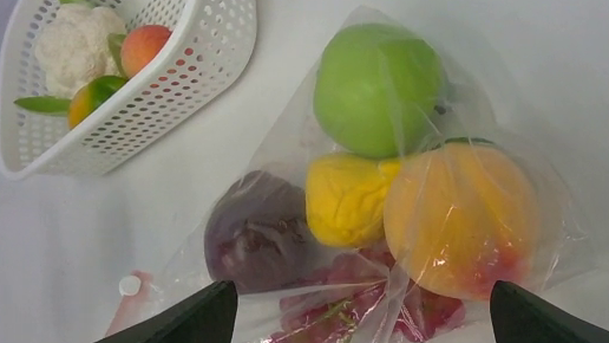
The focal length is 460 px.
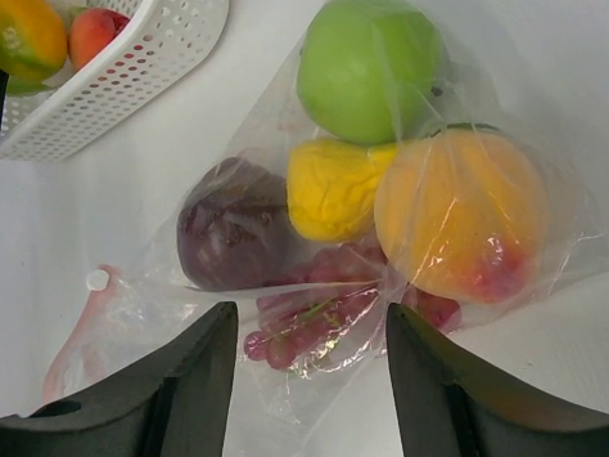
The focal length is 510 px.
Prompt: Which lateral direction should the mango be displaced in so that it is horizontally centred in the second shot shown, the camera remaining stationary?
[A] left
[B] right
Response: [B]

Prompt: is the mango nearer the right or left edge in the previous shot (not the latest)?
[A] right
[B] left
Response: [A]

